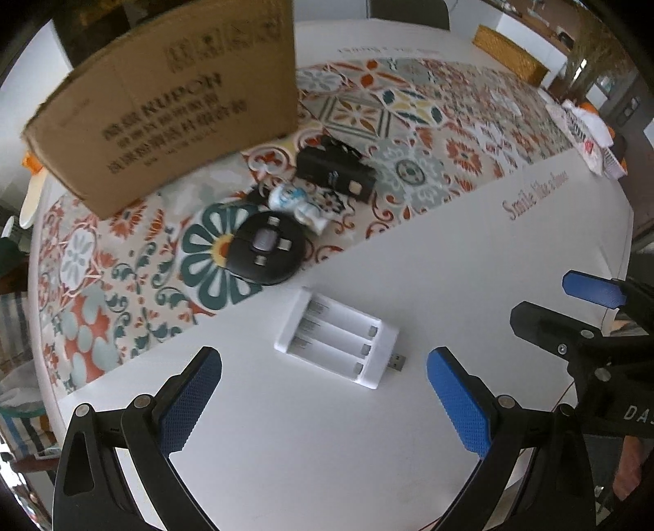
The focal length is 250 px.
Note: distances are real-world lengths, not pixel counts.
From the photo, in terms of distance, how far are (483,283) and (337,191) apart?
0.502ft

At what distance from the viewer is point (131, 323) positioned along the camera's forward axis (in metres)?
0.17

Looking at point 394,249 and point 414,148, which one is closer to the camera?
point 394,249

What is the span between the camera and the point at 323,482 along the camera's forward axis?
142 mm

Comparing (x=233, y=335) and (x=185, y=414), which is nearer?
(x=185, y=414)

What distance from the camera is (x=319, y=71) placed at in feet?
0.90

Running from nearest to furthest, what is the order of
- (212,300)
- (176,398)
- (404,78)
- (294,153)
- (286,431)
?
(176,398) < (286,431) < (212,300) < (294,153) < (404,78)

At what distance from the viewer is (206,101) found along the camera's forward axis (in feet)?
0.48

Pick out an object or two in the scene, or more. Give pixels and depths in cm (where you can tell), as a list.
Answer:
- wicker basket [509, 51]
- patterned tile-print runner [409, 123]: 24.5 cm
- cardboard box [172, 102]: 12.8 cm
- white USB battery charger [337, 337]: 16.8 cm

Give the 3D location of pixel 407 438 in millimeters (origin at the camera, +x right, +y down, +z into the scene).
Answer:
(63, 122, 155)

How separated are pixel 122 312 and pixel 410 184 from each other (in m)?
0.29

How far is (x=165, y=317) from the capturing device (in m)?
0.17

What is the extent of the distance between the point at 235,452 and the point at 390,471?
0.12 metres

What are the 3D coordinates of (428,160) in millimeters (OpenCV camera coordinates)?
(110, -124, 228)

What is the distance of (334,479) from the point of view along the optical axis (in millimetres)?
143

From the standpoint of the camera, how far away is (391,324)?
0.18 m

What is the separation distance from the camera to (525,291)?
193mm

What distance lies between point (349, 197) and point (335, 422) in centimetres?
18.0
